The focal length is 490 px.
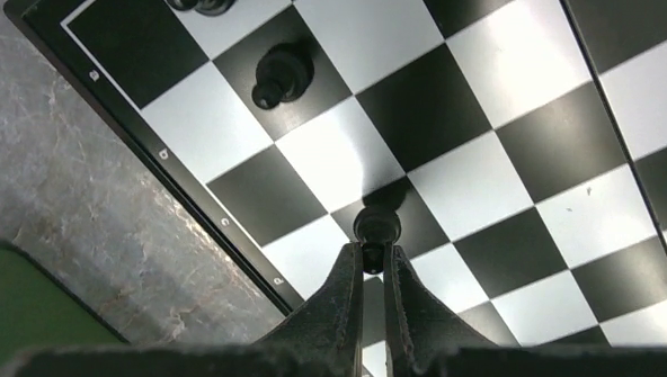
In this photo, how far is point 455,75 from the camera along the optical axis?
5.56 inches

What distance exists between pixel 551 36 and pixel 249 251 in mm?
127

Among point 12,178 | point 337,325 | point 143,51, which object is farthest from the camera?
point 12,178

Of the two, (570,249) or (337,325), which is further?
(570,249)

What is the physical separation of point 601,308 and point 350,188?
107 mm

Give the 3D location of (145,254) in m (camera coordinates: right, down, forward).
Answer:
(-0.081, 0.029, 0.219)

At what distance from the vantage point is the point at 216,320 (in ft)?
0.766

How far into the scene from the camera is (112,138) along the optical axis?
0.192 meters

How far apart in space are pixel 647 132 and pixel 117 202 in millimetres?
197

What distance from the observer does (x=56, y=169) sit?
0.204m

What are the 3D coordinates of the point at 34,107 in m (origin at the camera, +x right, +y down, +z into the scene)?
(-0.110, -0.030, 0.191)

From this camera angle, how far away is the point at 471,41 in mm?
136

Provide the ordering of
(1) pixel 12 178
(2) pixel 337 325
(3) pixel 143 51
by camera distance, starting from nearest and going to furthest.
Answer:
(2) pixel 337 325, (3) pixel 143 51, (1) pixel 12 178

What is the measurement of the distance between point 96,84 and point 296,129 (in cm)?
6.6

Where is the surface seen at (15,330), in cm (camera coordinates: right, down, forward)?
(-13.0, 5.9, 21.0)

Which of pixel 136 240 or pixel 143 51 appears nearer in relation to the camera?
pixel 143 51

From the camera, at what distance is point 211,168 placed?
172mm

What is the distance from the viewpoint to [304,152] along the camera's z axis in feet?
0.533

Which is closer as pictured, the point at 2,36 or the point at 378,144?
the point at 378,144

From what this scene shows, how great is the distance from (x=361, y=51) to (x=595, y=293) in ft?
0.403

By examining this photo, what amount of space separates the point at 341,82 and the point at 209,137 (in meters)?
0.049

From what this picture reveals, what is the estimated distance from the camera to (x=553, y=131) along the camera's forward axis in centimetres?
14.4

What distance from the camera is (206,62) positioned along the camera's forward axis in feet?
0.501
